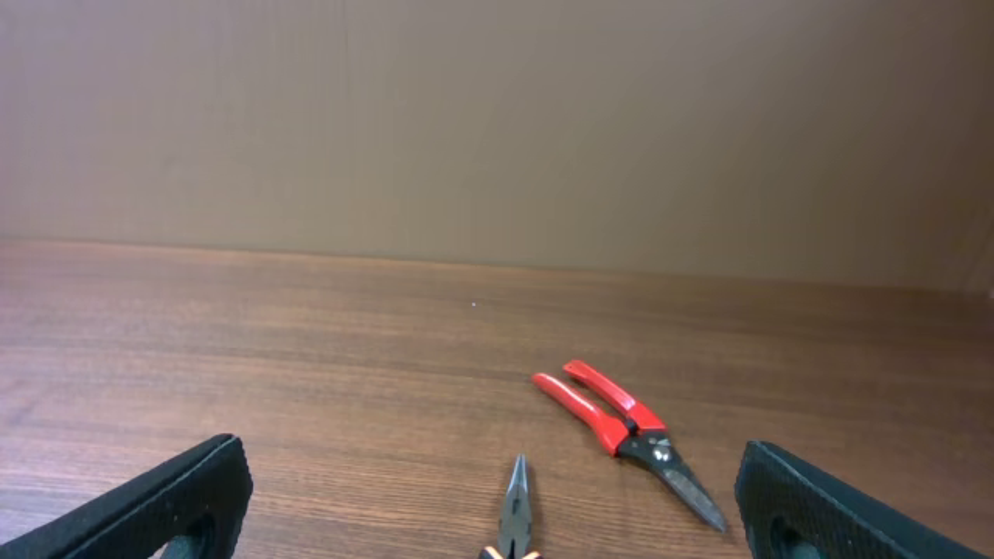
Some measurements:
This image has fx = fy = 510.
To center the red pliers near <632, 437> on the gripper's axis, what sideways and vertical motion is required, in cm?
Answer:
right: 9.8 cm, down: 17.9 cm
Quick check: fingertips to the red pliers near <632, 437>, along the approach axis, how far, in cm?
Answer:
20.6 cm
